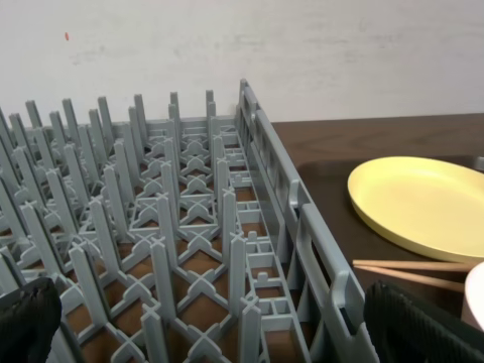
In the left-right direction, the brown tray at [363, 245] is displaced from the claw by 16 centimeters to the right.
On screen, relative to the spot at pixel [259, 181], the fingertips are lower.
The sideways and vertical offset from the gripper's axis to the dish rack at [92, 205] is 9 centimeters to the left and 6 centimeters down.
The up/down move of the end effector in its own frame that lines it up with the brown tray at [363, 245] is 13 centimeters down.
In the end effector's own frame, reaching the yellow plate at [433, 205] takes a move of 26 centimeters to the right, 12 centimeters down and 26 centimeters forward.
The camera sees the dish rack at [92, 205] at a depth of 26 centimeters.
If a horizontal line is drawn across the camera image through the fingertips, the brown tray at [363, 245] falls above it.
